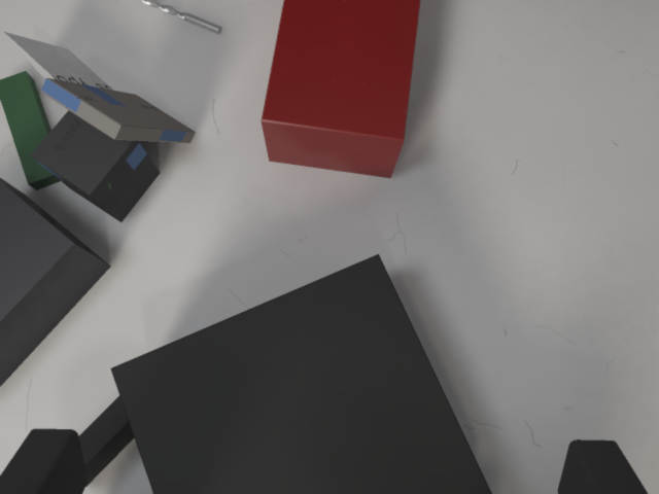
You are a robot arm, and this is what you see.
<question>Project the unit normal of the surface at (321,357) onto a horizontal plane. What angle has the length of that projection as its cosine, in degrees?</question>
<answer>~90 degrees</answer>
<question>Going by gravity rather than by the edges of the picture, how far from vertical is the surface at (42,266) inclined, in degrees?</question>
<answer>~89 degrees</answer>
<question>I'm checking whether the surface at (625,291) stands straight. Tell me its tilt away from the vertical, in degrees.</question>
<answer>~90 degrees</answer>
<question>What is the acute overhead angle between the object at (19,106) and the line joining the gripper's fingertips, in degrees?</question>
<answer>~65 degrees</answer>
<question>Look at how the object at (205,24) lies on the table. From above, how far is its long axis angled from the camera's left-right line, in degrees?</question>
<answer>~24 degrees</answer>
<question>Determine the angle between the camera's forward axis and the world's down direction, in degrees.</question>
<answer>~14 degrees</answer>
